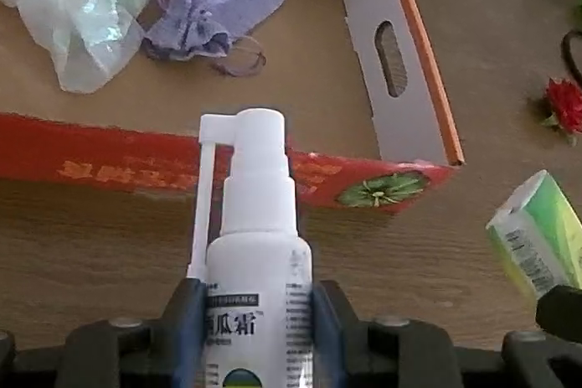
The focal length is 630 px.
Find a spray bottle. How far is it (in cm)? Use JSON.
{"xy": [259, 334], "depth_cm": 14.0}
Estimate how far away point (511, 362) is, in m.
0.088
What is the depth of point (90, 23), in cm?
36.5
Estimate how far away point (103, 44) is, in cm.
36.9
